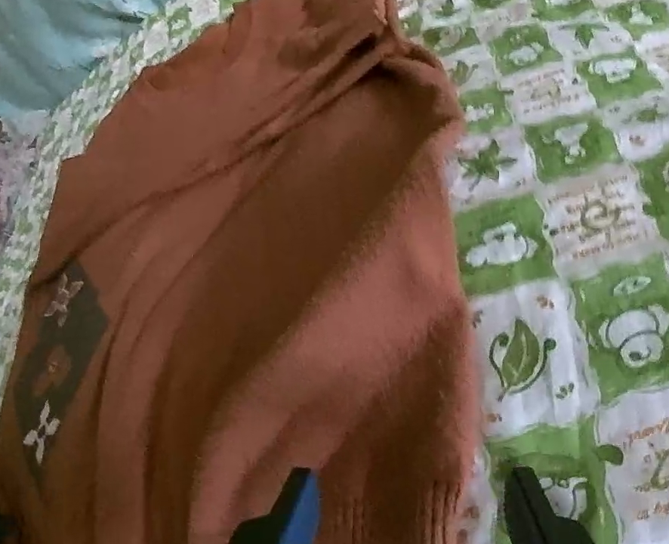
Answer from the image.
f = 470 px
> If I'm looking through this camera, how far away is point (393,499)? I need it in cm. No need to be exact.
14 centimetres
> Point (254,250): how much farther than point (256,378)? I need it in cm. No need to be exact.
10 centimetres
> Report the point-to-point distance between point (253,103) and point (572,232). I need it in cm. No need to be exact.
30 centimetres
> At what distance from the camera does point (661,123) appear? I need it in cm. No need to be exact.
16 centimetres
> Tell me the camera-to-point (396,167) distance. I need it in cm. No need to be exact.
22 centimetres
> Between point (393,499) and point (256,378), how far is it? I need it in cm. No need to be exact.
7 centimetres
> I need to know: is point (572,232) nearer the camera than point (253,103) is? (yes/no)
Yes
